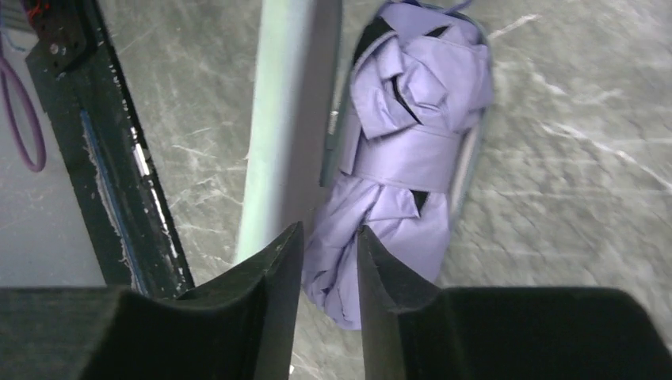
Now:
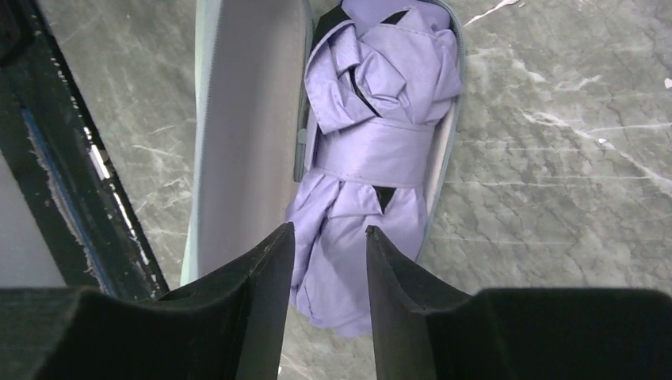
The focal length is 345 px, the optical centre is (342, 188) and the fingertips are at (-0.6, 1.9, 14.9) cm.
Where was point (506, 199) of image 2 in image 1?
[524, 209]
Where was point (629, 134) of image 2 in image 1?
[651, 148]
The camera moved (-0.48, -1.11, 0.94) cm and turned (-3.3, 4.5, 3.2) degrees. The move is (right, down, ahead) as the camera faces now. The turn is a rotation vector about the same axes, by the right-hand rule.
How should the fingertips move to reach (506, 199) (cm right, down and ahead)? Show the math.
Same point in image 1: (524, 209)
Lens distortion: small
Corrected for the turn = (524, 209) rotated by (3.3, -4.5, -3.2) degrees = (491, 180)
Parallax in y = 180 - 199 = -19 px
Pixels from centre = 180 - 188 = -8 px
Depth = (focal length · move down - pixels from centre · move ahead) / parallax = (345 · (-1.11) - (-8) · 0.94) / (-19) = (-382.95 - (-7.52)) / (-19) = -375.43 / (-19) = 19.8 cm
Right of the camera ≈ 9.5 cm
Down from the camera ≈ 0.7 cm
Offset = (right, down, depth) - fingertips = (9.5, 0.7, 19.8) - (-0.6, 1.9, 14.9) = (10.1, -1.2, 4.9) cm
If I closed now, would that point be between the fingertips? no
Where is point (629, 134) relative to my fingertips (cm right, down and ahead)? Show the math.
Same point in image 1: (651, 148)
Lens distortion: small
Corrected for the turn = (651, 148) rotated by (3.3, -4.5, -3.2) degrees = (605, 115)
Parallax in x = 605 - 629 = -24 px
Pixels from centre = 605 - 342 = 263 px
Depth = (focal length · move right - pixels from centre · move ahead) / parallax = (345 · (-0.48) - 263 · 0.94) / (-24) = (-165.6 - 247.22) / (-24) = -412.82 / (-24) = 17.2 cm
Right of the camera ≈ 14.5 cm
Down from the camera ≈ -2.7 cm
Offset = (right, down, depth) - fingertips = (14.5, -2.7, 17.2) - (-0.6, 1.9, 14.9) = (15.1, -4.6, 2.3) cm
If I closed now, would that point be between the fingertips? no
